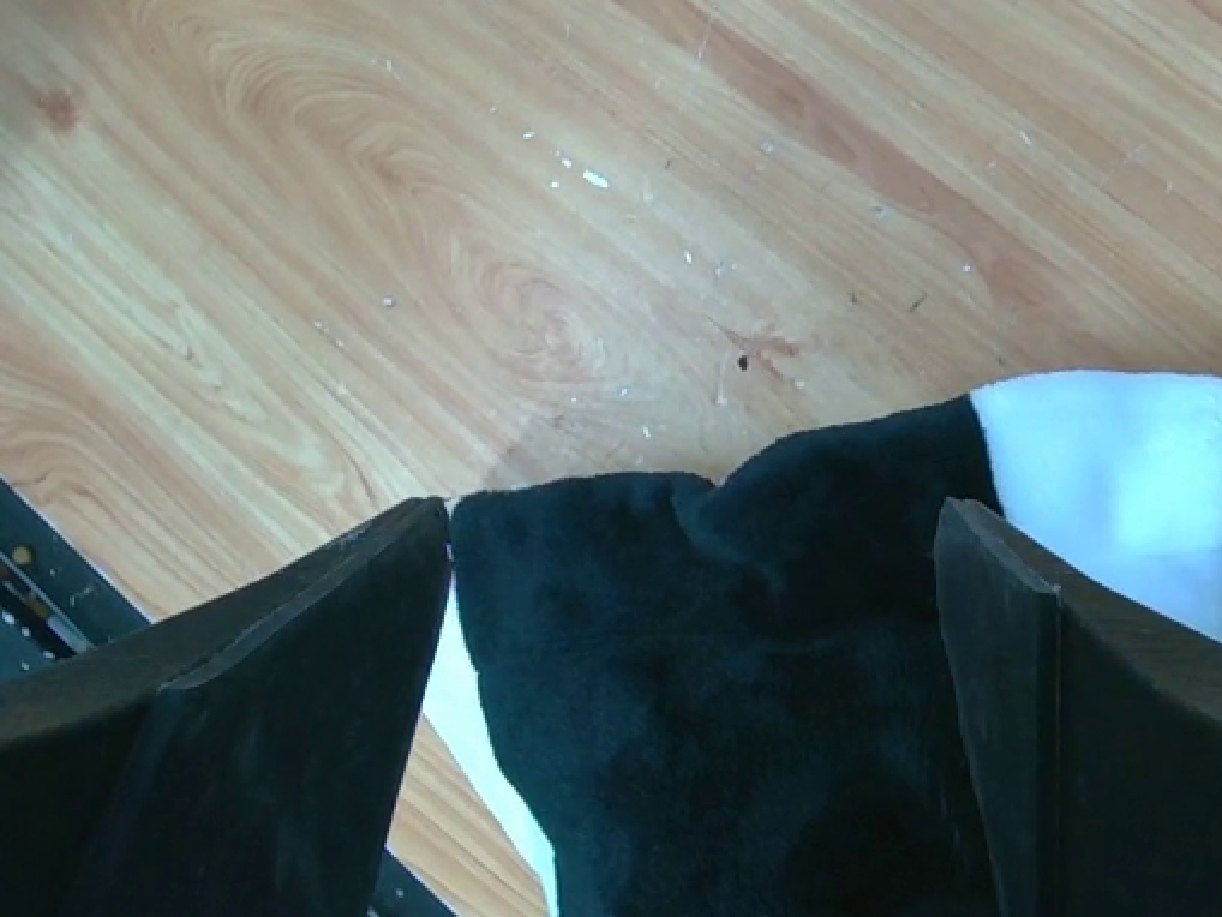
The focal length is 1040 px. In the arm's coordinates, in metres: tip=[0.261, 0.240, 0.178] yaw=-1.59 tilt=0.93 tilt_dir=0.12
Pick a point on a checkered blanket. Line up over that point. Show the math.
Checkered blanket: pixel (779, 661)
Going straight down, the gripper lands at: (771, 498)
Error right in the picture: about 0.005 m
Error up in the picture: about -0.032 m
Picture right, in the arm's axes = (cos(yaw), sin(yaw)) = (cos(-1.59), sin(-1.59)) = (-0.019, -1.000)
Picture up, in the arm's axes = (-sin(yaw), cos(yaw)) = (1.000, -0.019)
Move = error right * picture right + error up * picture up = 0.005 * (-0.019, -1.000) + (-0.032) * (1.000, -0.019) = (-0.032, -0.004) m
New position = tip + move = (0.261, 0.240) + (-0.032, -0.004) = (0.229, 0.236) m
Distance to move = sqrt((-0.032)^2 + (-0.004)^2) = 0.032 m
Lined up to begin with (within 0.02 m)? 0.032 >= 0.02, so no
